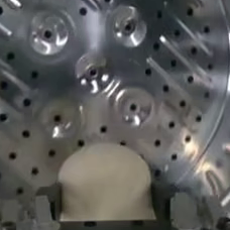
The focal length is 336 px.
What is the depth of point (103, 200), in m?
0.222
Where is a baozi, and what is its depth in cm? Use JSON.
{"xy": [104, 183], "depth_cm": 22.6}
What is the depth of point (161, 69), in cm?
31.1
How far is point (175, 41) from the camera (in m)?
0.310
